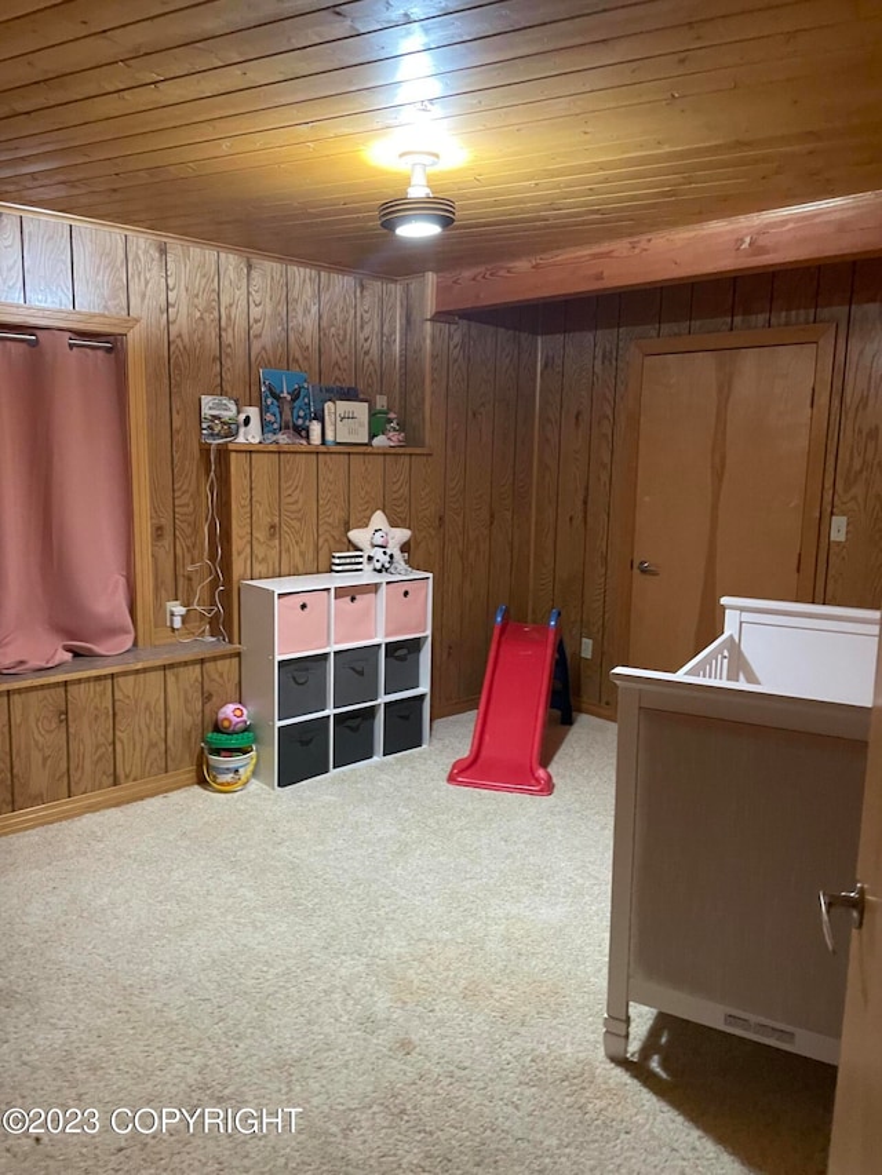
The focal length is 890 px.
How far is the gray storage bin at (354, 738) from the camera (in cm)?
411.3
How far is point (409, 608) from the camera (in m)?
4.234
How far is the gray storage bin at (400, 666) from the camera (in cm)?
426.2
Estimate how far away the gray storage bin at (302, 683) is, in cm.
386.3
